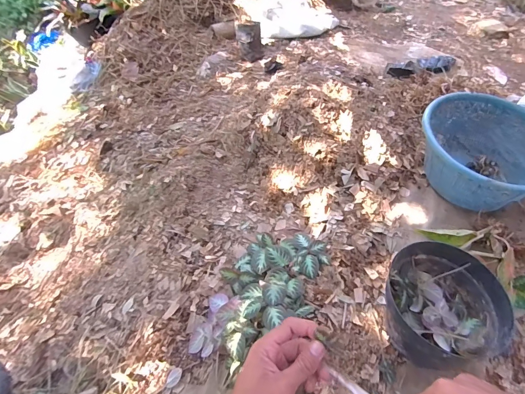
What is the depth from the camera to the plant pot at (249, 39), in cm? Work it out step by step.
Opposite edges: (246, 22), (251, 62)
True size across the view ≈ 18.9 cm
Apparent size = √((251 - 246)² + (62 - 22)²) = 40 px
Focal length ≈ 330 px
Distance = focal length · true size / apparent size = 330 · 18.9 / 40 = 155.9 cm
